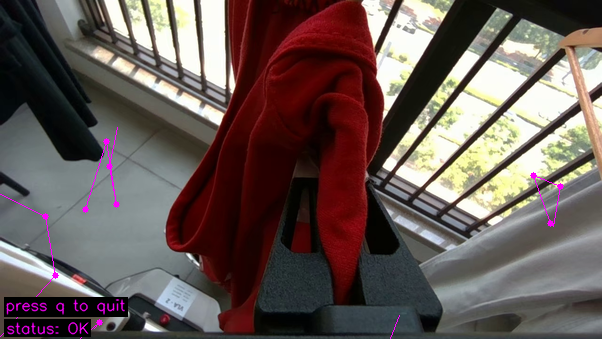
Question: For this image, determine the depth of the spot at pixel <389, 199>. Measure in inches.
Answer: 48.2 inches.

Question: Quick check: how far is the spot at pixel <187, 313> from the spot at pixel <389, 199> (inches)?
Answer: 32.4 inches.

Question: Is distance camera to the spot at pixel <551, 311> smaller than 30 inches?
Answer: Yes.

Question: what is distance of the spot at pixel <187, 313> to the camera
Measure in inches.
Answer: 35.9 inches.

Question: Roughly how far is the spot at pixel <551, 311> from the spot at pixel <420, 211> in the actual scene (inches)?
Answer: 28.6 inches.

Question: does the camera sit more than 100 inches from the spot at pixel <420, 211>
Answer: No.

